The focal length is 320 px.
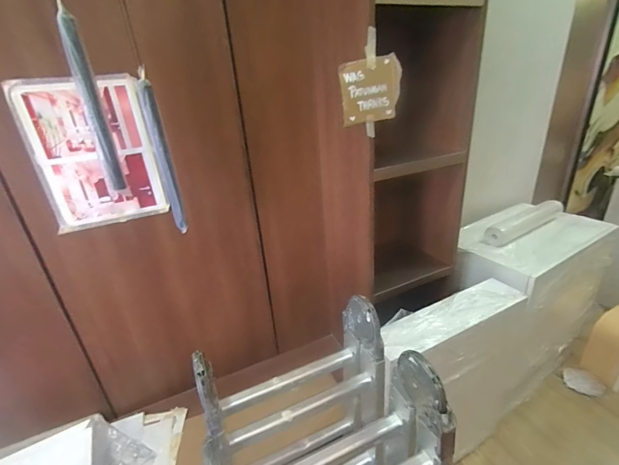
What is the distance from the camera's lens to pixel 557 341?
1680 millimetres

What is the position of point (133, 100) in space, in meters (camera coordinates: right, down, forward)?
(-0.553, -0.414, 1.007)

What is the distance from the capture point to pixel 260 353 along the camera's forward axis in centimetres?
154.3

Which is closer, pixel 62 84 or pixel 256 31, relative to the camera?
pixel 62 84

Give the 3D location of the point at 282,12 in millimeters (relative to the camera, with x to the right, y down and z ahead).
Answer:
(-91, -750, 1097)

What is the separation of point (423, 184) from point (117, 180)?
1.107 m

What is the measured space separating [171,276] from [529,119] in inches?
81.74

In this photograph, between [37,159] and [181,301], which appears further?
[181,301]

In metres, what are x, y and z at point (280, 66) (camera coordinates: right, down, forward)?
(-0.108, -0.621, 1.200)

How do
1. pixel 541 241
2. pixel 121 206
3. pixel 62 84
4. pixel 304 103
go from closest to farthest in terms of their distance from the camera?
pixel 62 84 < pixel 121 206 < pixel 304 103 < pixel 541 241

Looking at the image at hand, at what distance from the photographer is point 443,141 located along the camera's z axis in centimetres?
119.1

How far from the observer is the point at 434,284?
4.947 feet

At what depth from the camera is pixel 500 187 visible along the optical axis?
2.030 metres

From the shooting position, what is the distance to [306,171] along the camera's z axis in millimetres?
1363

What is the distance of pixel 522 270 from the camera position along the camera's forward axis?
1.283 metres

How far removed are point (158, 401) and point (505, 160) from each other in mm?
2252

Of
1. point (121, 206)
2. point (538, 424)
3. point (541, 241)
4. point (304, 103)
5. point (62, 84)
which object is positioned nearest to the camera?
point (62, 84)

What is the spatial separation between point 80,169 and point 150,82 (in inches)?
14.35

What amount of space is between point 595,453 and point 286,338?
1.600 m

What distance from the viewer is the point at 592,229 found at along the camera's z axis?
5.204ft

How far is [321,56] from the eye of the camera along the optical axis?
3.864 feet

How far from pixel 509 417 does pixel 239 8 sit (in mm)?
2386

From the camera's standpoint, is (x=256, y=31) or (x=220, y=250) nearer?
(x=256, y=31)
